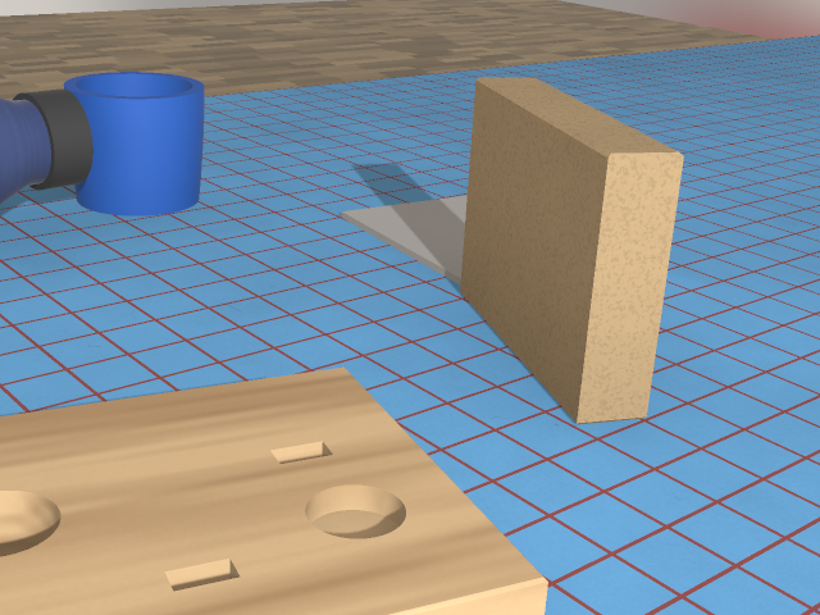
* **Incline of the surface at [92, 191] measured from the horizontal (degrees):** 85 deg
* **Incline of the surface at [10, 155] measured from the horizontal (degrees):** 85 deg
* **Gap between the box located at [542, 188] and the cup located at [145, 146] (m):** 0.11 metres
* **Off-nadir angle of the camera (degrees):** 68 deg
